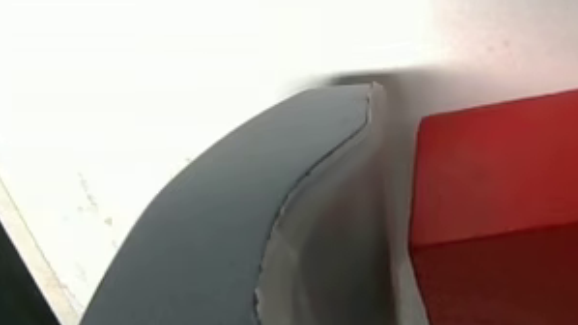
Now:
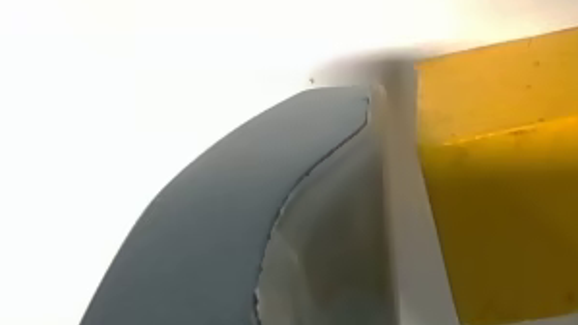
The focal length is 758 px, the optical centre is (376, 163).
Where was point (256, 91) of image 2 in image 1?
out of view
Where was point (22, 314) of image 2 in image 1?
out of view
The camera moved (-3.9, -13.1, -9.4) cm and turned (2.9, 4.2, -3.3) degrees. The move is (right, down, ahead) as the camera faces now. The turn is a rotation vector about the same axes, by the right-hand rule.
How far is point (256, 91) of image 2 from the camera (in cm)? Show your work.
In image 1: out of view, so can't triangulate
Depth by eye ≈ 16.5 cm
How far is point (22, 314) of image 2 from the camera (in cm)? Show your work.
In image 1: out of view, so can't triangulate
Depth by eye ≈ 19.9 cm
